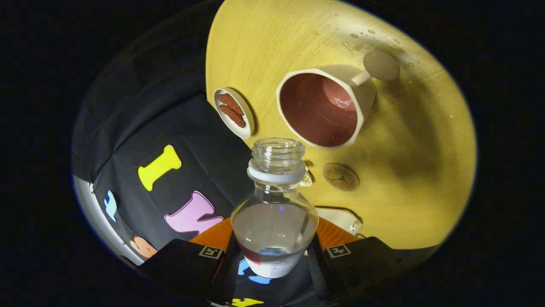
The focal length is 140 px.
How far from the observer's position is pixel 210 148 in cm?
65.3

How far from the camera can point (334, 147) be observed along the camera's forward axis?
0.114 m

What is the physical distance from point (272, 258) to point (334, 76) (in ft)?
0.506

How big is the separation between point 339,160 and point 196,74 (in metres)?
0.977

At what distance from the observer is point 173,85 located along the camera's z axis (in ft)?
1.860

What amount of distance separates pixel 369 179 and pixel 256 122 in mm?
334

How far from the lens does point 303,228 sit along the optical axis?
82mm

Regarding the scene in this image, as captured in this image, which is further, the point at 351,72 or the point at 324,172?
the point at 324,172

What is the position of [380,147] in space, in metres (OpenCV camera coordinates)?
(0.163, -0.021, 0.174)

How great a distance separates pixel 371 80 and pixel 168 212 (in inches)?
34.76

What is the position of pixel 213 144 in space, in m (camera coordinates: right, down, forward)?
(-0.318, -0.087, 0.661)

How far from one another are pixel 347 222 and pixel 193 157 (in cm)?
71.9

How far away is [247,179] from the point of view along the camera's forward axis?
0.643 m

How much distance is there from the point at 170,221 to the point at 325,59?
88.5 cm

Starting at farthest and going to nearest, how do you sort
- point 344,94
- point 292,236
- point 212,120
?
point 212,120, point 344,94, point 292,236

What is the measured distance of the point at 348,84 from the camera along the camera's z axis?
7.1 centimetres

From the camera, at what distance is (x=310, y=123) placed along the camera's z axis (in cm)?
14.2

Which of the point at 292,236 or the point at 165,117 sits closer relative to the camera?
the point at 292,236

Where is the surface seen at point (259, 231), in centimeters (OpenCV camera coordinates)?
(-1.1, 5.4, 8.0)

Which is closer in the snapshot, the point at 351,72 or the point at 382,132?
the point at 351,72

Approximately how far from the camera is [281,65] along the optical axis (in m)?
0.183

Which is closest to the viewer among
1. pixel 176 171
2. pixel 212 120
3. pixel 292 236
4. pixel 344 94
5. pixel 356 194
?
pixel 292 236

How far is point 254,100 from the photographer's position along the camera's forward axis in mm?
315
